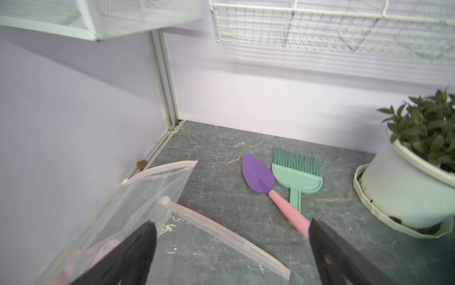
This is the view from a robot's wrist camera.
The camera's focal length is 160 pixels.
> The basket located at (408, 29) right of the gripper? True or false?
true
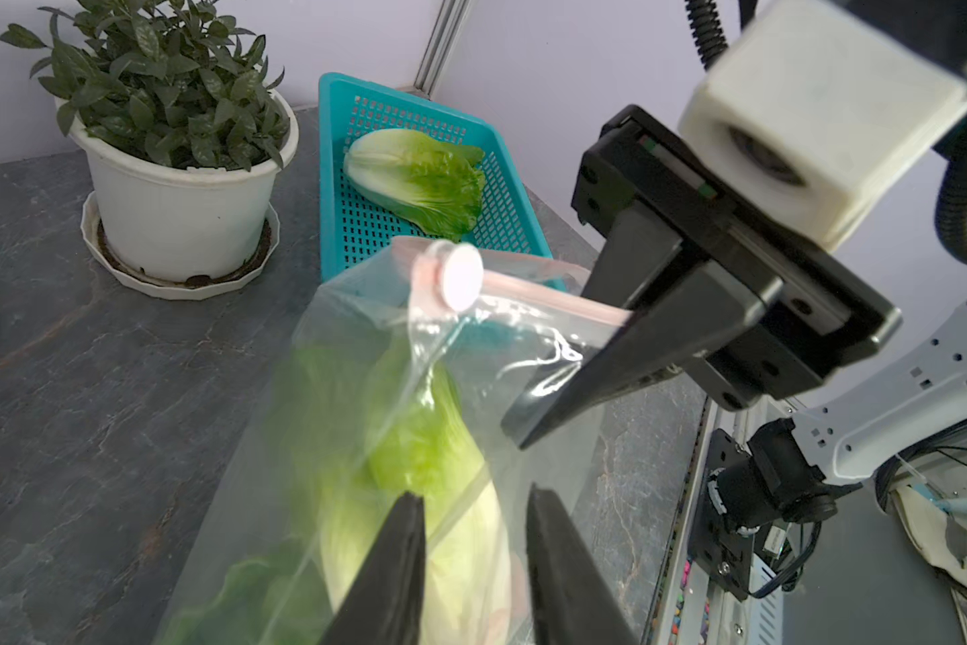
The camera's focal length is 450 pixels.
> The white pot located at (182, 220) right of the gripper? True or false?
false
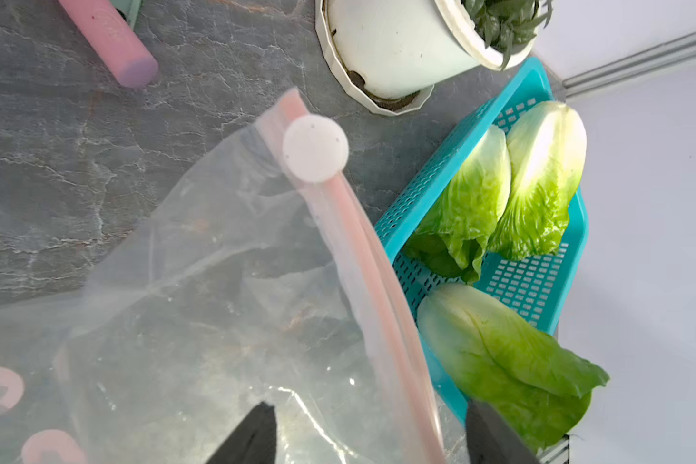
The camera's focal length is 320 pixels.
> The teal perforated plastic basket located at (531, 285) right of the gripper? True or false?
true
